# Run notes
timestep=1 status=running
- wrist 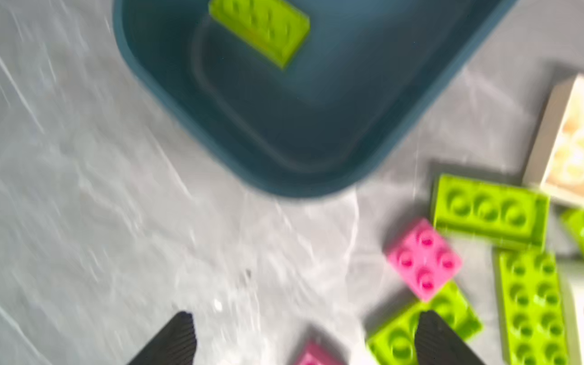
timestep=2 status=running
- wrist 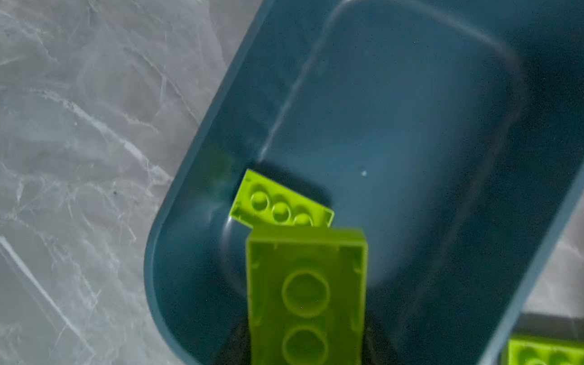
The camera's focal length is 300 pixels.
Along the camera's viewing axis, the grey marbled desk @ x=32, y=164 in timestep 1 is twenty-four centimetres out.
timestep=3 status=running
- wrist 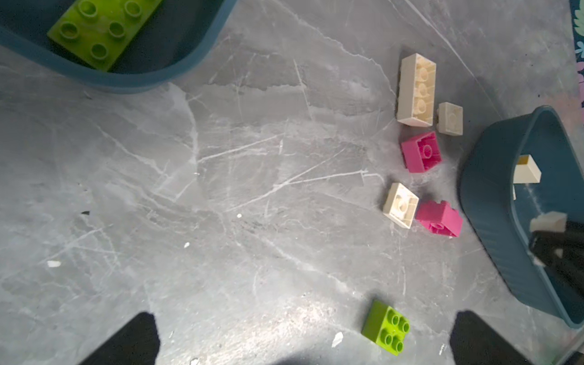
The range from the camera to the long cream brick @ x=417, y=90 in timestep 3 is twenty-nine centimetres.
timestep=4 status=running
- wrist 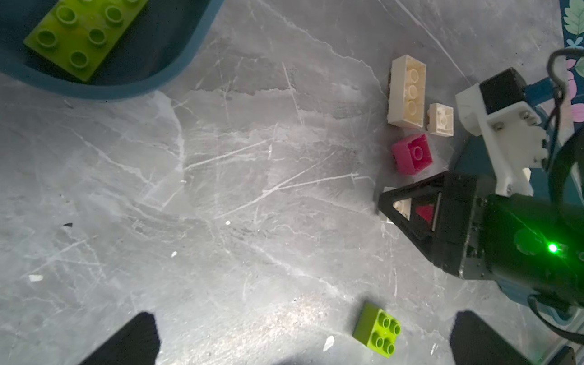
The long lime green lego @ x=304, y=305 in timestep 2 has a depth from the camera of eight centimetres.
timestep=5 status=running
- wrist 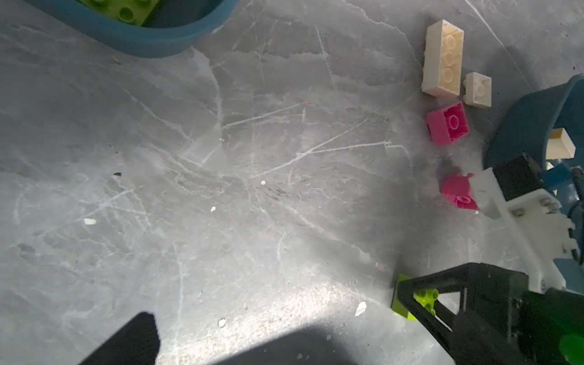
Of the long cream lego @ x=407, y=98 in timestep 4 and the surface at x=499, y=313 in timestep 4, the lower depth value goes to the long cream lego @ x=407, y=98 in timestep 4.
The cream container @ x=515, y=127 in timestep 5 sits thirty-two centimetres from the camera.
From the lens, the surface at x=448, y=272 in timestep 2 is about eighteen centimetres away.
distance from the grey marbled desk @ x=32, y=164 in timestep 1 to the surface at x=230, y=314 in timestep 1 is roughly eighteen centimetres
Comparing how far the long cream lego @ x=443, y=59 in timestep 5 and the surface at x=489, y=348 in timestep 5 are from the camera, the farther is the long cream lego @ x=443, y=59 in timestep 5.
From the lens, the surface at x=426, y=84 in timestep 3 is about thirty centimetres away.
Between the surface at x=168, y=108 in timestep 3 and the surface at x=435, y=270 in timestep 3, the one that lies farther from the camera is the surface at x=435, y=270 in timestep 3.
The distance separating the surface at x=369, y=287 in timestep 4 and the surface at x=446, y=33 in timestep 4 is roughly thirty centimetres.
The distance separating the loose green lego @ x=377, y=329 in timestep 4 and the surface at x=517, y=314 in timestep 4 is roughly thirty centimetres.
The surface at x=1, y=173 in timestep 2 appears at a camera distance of twenty-seven centimetres.
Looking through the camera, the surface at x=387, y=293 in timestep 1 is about twenty centimetres away.
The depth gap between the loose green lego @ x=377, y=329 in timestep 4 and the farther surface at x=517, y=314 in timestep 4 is sixteen centimetres.
